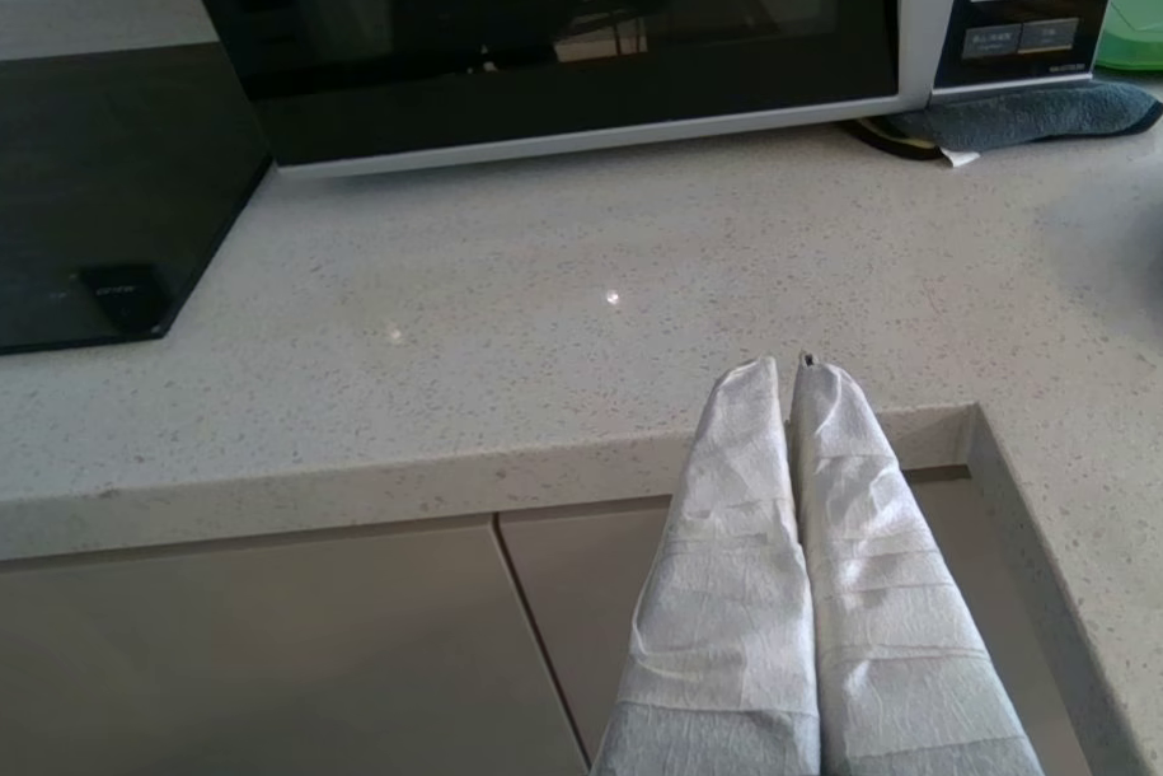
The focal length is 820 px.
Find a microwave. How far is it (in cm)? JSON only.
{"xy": [408, 69], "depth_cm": 44.3}
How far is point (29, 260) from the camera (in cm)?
47.3
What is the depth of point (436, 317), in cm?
41.8
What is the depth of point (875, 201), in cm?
46.5
